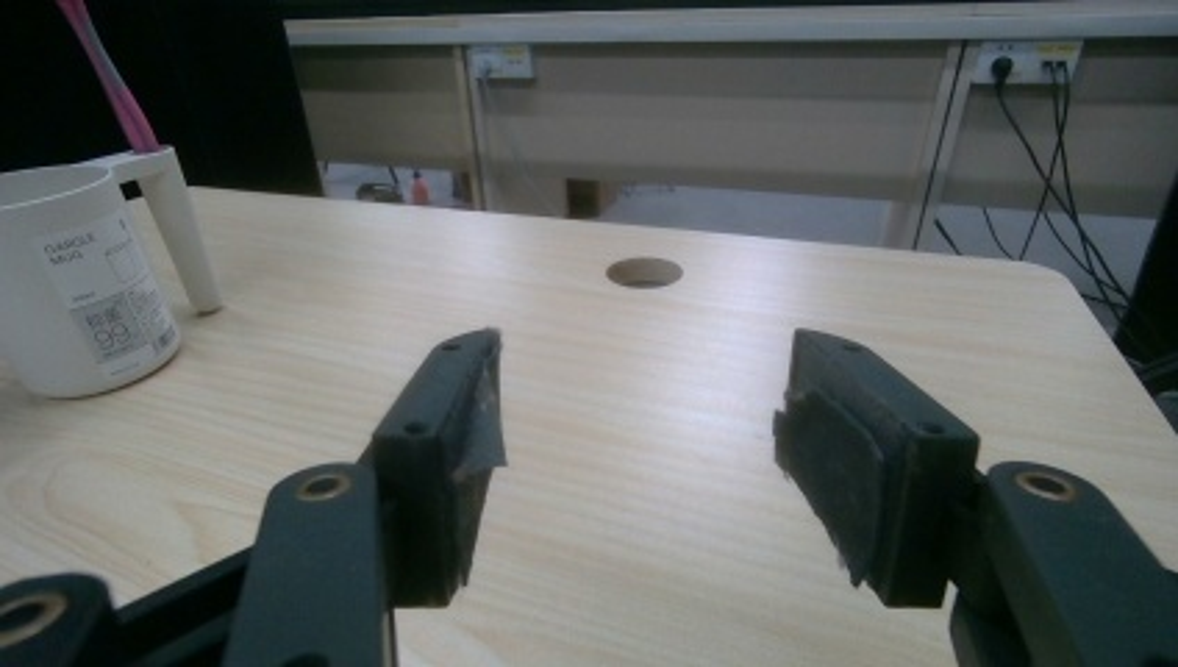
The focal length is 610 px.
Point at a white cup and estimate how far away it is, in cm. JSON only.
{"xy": [87, 326], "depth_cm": 28.2}
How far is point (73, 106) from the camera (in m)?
1.071
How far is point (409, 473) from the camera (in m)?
0.070
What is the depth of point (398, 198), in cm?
257.1
